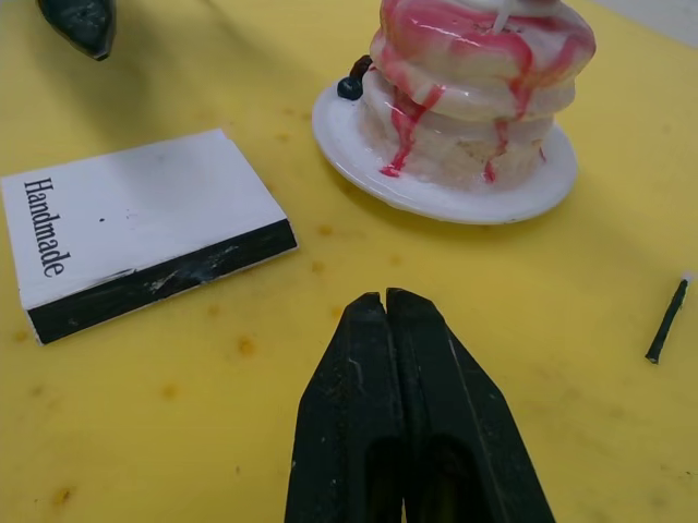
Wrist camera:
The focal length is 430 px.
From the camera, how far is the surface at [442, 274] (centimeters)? It's about 15.7 centimeters away.
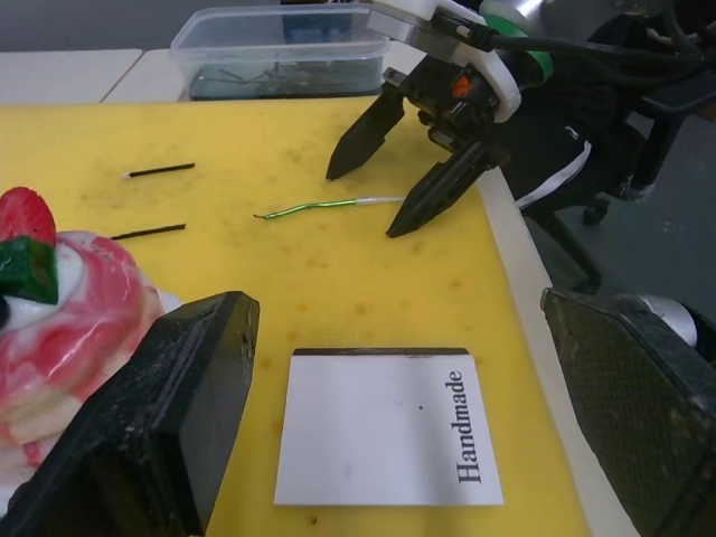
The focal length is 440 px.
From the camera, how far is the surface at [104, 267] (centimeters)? It's about 15.2 centimeters away.
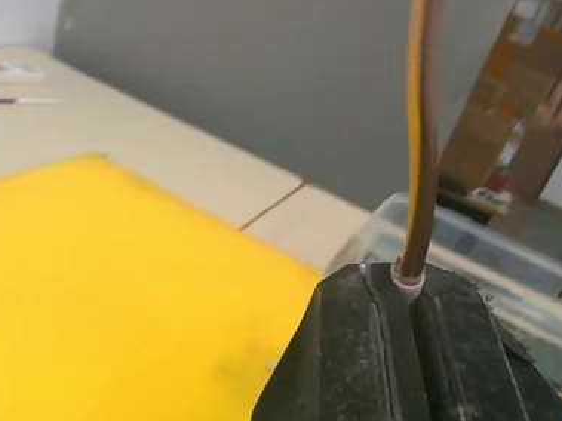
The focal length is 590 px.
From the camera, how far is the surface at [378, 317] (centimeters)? It's about 7.1 centimeters away.
